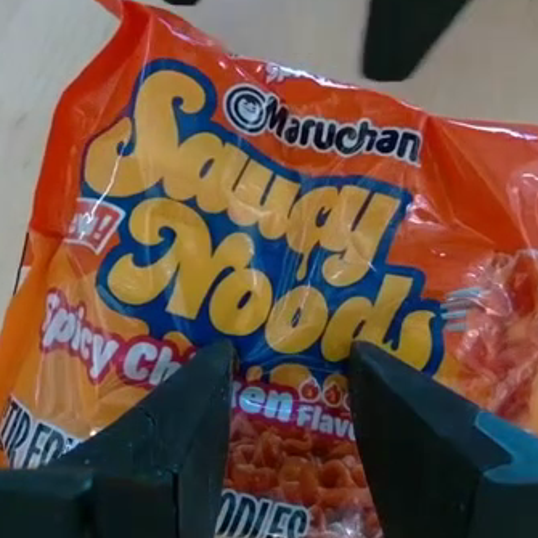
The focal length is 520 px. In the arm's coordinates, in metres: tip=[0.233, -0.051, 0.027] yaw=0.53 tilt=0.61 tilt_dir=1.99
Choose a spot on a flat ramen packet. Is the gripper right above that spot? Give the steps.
Flat ramen packet: at (281, 297)
Spot straight below the gripper: (287, 361)
Gap right in the image ≈ -0.003 m
Gap up in the image ≈ 0.011 m
Image right, in the arm's axes = (cos(yaw), sin(yaw)) = (cos(0.53), sin(0.53)) = (0.863, 0.506)
Image up, in the arm's axes = (-sin(yaw), cos(yaw)) = (-0.506, 0.863)
Move = gap right × image right + gap up × image up = -0.003 × (0.863, 0.506) + 0.011 × (-0.506, 0.863) = (-0.008, 0.008) m
Target = tip + move = (0.233, -0.051) + (-0.008, 0.008) = (0.225, -0.043) m
Length of the move = √((-0.008)² + 0.008²) = 0.011 m
Lined up (within 0.02 m)? 0.011 < 0.02, so yes
